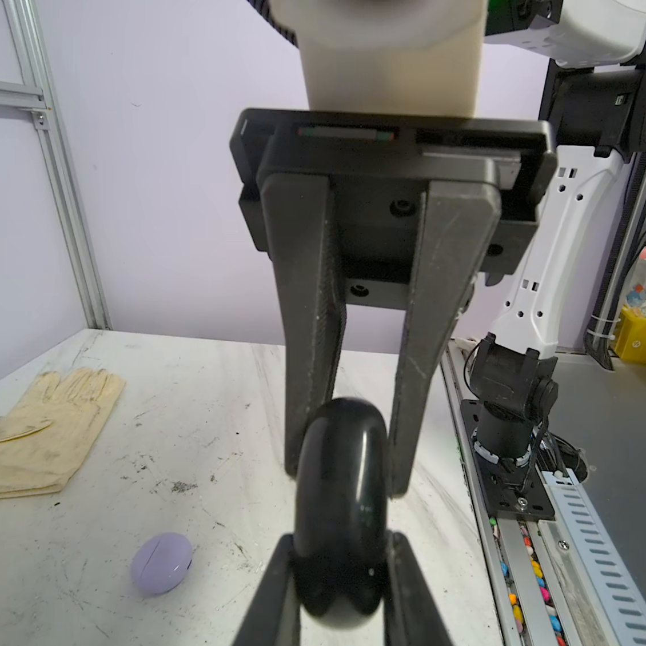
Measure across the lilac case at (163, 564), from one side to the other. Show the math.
True span ≈ 4.7 cm
Edge pixels: (147, 541), (177, 585)
Span in the image = √((177 − 147)² + (585 − 541)²) = 53 px
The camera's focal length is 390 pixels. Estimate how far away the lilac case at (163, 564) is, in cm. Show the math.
Distance from the camera = focal length × true span ÷ span in the image = 390 × 4.7 ÷ 53 = 34.6 cm
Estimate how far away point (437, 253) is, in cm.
10.4
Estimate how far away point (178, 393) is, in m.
0.597
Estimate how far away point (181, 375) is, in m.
0.641
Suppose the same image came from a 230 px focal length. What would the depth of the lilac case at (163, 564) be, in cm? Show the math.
Distance from the camera = focal length × true span ÷ span in the image = 230 × 4.7 ÷ 53 = 20.4 cm
